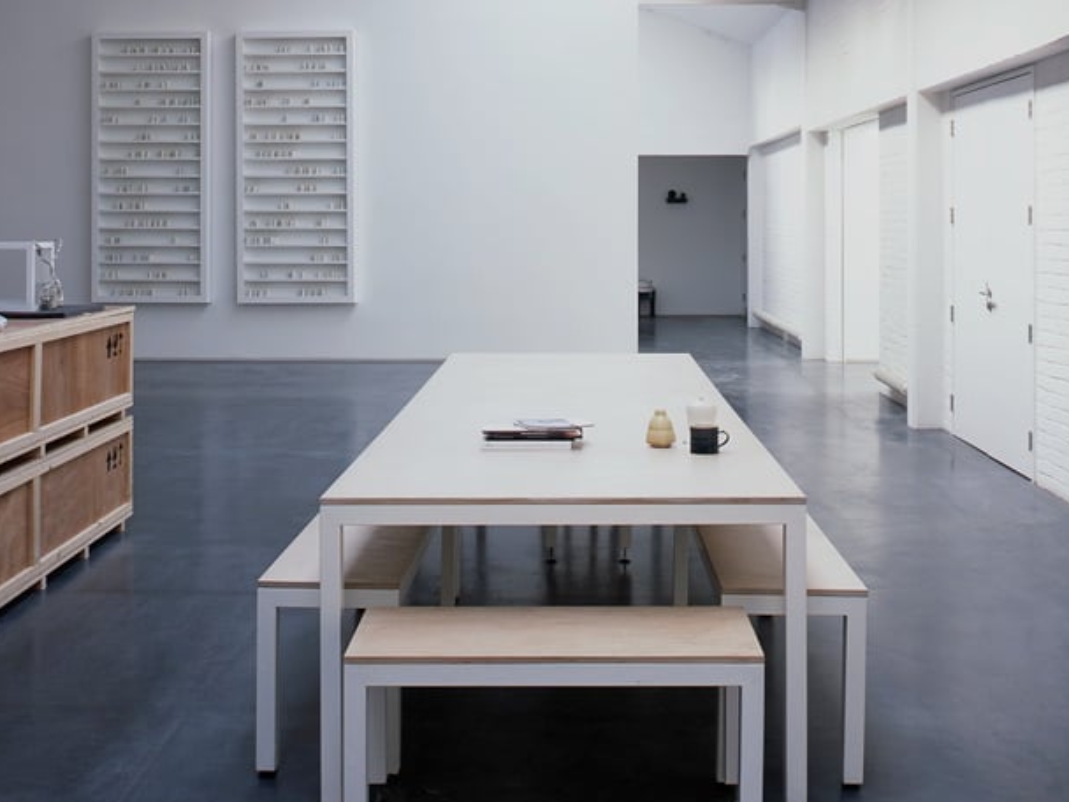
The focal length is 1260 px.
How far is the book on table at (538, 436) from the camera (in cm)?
330.1
